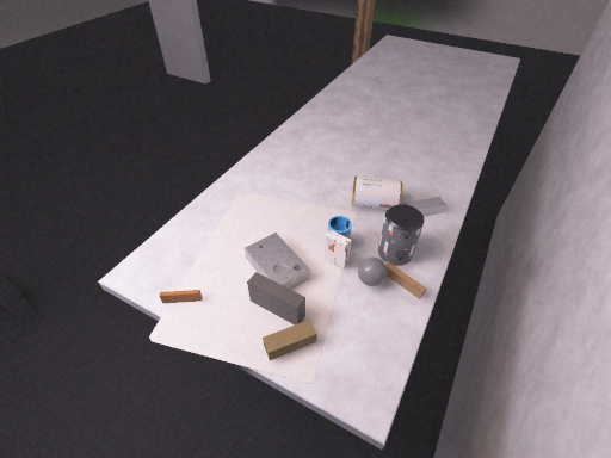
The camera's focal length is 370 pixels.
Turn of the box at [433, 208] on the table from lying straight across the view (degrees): 17
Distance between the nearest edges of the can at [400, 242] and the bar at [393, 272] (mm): 13
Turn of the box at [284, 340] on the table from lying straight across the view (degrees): 23
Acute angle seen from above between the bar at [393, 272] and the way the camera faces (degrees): 44
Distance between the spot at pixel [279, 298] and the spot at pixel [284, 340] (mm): 69
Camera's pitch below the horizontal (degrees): 45
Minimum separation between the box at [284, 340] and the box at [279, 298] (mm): 9
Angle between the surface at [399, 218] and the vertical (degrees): 89
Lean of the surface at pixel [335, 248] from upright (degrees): 0
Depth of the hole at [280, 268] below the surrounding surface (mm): 8
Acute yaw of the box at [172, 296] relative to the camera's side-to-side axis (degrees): 5
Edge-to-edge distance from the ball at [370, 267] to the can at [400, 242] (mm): 30
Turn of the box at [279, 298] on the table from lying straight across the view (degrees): 31
